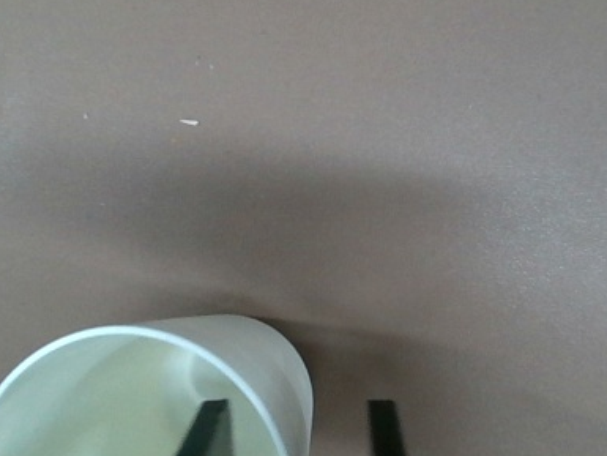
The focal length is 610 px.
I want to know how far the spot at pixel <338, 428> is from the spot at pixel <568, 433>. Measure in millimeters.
Just about 75 mm.

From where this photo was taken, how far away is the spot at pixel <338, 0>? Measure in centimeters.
Looks like 20.4 cm.

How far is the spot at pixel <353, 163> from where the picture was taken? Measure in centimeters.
Maybe 20.4 cm.

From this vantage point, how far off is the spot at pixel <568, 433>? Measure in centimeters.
That's 19.3 cm.

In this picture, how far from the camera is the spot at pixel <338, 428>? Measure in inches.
It's 8.1 in away.

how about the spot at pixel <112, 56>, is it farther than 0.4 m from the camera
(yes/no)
no

